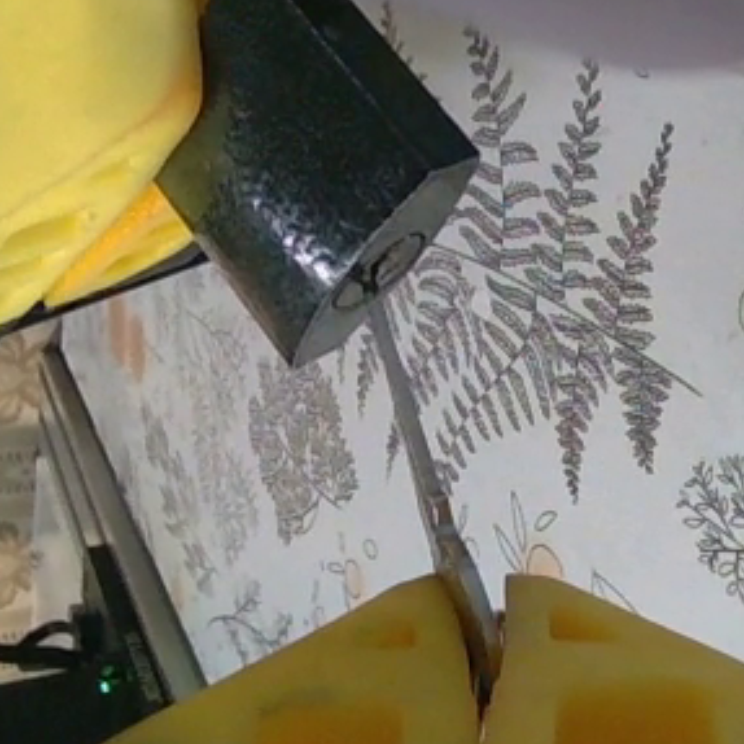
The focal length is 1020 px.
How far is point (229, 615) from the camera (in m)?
0.319
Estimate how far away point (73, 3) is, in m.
0.091
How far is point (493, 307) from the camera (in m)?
0.182
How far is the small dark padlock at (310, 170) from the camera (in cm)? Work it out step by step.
True size ≈ 2.9 cm
Endpoints: (203, 41), (401, 278)
Apparent size = √((401 − 203)² + (278 − 41)²) = 309 px
Distance from the camera = focal length × true size ÷ apparent size = 1020 × 2.9 ÷ 309 = 9.6 cm
